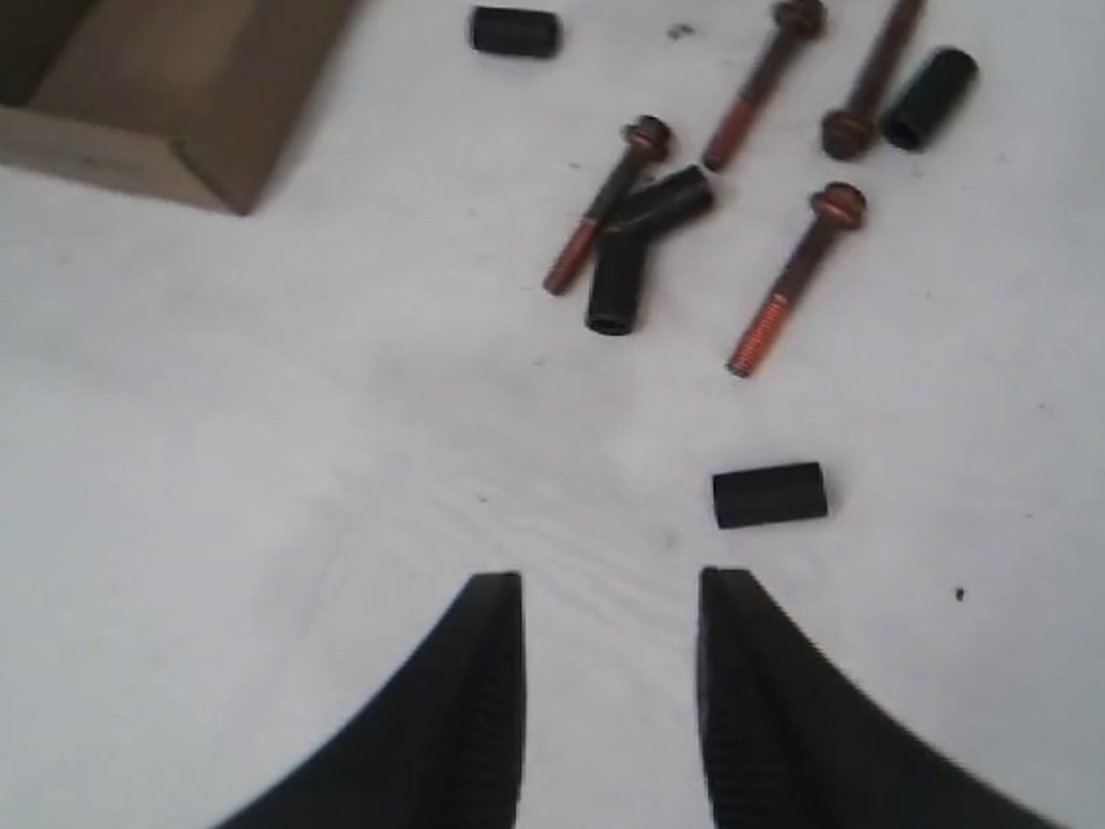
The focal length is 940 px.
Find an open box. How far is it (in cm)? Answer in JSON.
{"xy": [173, 96], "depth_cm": 42.5}
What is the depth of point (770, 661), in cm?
9.1
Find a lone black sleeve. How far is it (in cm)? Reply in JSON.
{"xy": [766, 496], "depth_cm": 29.4}
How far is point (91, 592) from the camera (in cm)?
34.9
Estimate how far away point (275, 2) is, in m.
0.378
